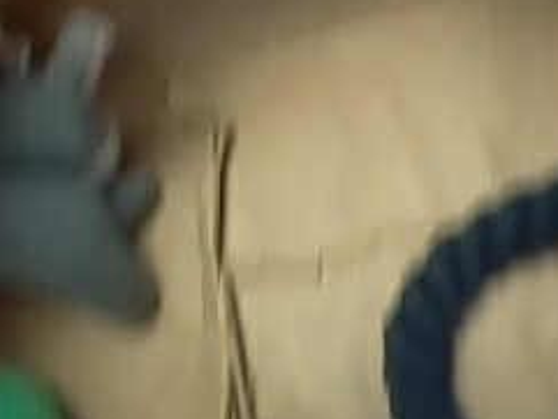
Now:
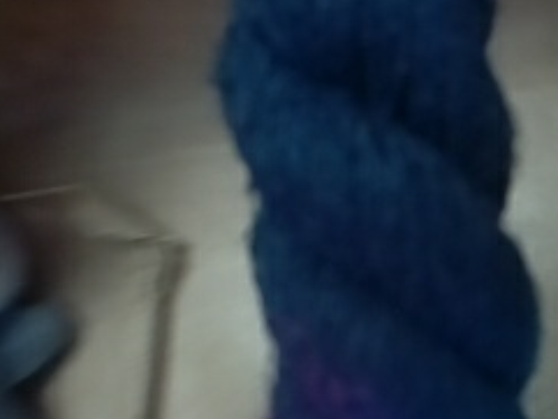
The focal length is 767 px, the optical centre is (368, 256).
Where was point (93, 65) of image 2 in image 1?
[159, 3]
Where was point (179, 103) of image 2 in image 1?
[221, 26]
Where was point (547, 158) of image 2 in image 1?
[476, 42]
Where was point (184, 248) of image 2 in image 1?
[232, 123]
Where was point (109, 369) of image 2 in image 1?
[188, 213]
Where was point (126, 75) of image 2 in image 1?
[182, 9]
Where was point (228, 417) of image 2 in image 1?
[276, 235]
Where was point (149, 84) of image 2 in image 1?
[199, 15]
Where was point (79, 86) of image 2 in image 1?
[149, 19]
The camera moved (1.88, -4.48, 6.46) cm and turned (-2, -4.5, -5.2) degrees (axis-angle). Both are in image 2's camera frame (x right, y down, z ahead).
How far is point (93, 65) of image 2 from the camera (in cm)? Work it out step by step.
In image 1: (159, 3)
Lens distortion: small
With the camera's turn undone = (159, 3) rotated by (2, 4.5, 5.2) degrees = (245, -38)
Disparity in x = 245 - 93 = 152 px
Pixels from centre = 245 - 368 = -123 px
Depth = (focal length * move right - pixels from centre * move ahead) / disparity = (767 * 1.88 - (-123) * 6.46) / 152 = (1441.96 - (-794.58)) / 152 = 2236.54 / 152 = 14.7 cm
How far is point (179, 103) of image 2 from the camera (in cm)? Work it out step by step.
In image 1: (221, 26)
Lens distortion: small
With the camera's turn undone = (221, 26) rotated by (2, 4.5, 5.2) degrees = (304, -11)
Disparity in x = 304 - 179 = 125 px
Pixels from centre = 304 - 368 = -64 px
Depth = (focal length * move right - pixels from centre * move ahead) / disparity = (767 * 1.88 - (-64) * 6.46) / 125 = (1441.96 - (-413.44)) / 125 = 1855.4 / 125 = 14.8 cm
